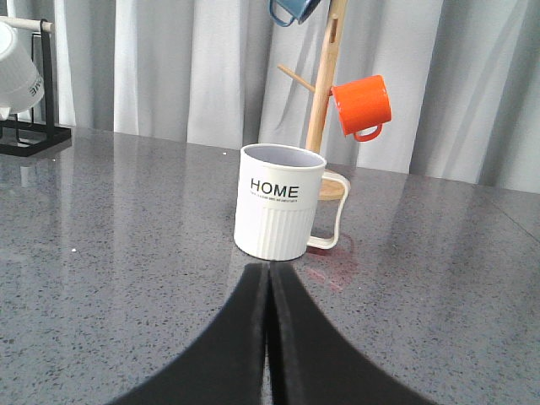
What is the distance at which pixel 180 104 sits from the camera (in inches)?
31.31

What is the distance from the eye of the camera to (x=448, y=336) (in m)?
0.328

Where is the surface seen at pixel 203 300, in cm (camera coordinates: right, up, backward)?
(-5.0, -8.6, -33.1)

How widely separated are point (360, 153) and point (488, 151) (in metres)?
0.236

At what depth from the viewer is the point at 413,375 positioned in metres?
0.282

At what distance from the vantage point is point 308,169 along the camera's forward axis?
36.6 centimetres

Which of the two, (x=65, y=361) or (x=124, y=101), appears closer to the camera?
(x=65, y=361)

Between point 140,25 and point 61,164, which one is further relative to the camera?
point 140,25

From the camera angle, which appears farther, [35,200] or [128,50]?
[128,50]

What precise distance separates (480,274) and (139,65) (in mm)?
614

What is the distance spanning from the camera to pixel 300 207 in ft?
1.247

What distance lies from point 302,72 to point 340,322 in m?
0.492

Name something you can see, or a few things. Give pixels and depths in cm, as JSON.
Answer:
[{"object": "cup", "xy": [280, 202], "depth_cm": 37.2}]

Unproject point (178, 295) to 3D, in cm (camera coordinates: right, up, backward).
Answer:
(-7.1, -8.2, -33.2)

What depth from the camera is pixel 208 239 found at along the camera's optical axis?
425 mm

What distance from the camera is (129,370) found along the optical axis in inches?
10.13

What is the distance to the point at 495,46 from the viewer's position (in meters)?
0.665

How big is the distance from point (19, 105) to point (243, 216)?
1.275ft
